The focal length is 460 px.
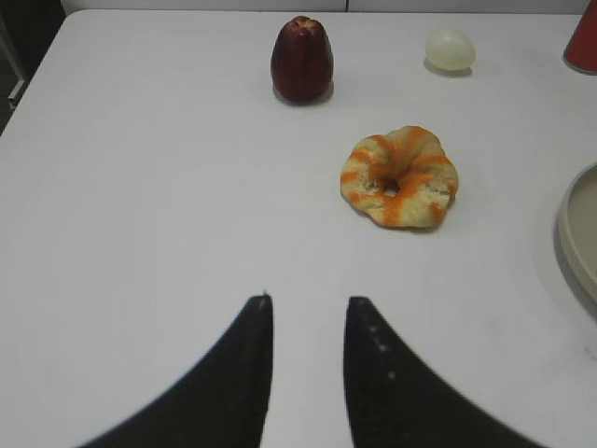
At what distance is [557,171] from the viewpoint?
0.438 m

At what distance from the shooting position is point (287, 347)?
31.9 cm

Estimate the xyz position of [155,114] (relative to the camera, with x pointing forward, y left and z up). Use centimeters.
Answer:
(46.2, 14.3, 9.5)

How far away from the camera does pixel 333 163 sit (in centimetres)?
43.1

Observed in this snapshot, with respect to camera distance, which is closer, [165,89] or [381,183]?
[381,183]

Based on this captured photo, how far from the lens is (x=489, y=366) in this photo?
0.321 metres

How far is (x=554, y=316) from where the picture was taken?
34.5cm

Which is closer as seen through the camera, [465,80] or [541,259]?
[541,259]

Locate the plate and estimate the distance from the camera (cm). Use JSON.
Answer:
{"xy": [580, 234], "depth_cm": 37.9}

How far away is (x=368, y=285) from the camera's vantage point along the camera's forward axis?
35.2 cm

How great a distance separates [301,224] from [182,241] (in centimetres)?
9.8

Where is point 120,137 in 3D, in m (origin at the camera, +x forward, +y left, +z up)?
(0.439, 0.169, 0.068)

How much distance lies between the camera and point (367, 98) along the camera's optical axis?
1.628 ft

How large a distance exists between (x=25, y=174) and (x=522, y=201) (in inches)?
17.27

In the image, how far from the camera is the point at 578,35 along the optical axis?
52.3 centimetres

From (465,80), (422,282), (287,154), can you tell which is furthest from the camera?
(465,80)

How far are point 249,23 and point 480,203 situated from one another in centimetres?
36.1

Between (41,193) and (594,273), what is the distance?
0.451 m

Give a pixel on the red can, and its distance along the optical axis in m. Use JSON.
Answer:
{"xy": [583, 42], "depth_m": 0.522}
